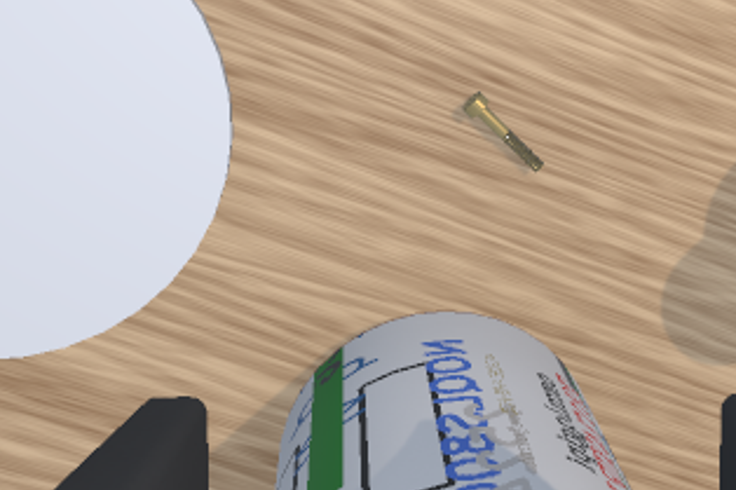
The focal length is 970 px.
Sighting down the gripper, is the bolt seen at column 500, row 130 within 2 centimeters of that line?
No.
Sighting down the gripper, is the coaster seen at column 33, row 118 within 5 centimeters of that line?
No.
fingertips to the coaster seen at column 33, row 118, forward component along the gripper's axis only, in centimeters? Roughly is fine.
8 centimeters.
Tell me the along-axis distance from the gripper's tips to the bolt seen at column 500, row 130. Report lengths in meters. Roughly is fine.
0.10 meters.
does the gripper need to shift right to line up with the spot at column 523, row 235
Yes.
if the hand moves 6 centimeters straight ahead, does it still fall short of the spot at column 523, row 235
Yes.
